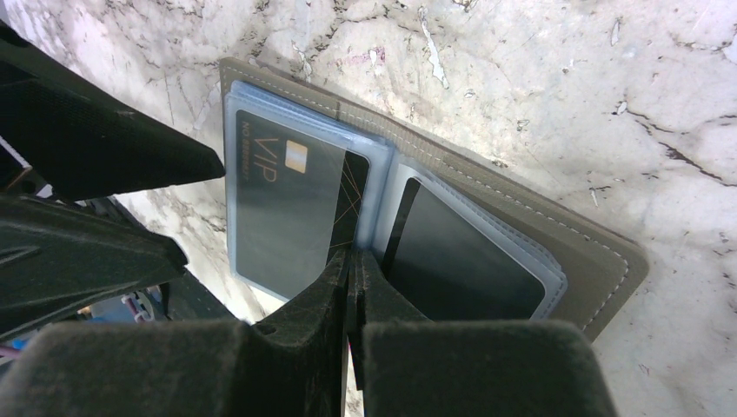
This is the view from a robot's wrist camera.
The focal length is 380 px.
from the fingertips, is the black VIP card seen at 300,182 under 2 centimetres away
Reply YES or NO.
NO
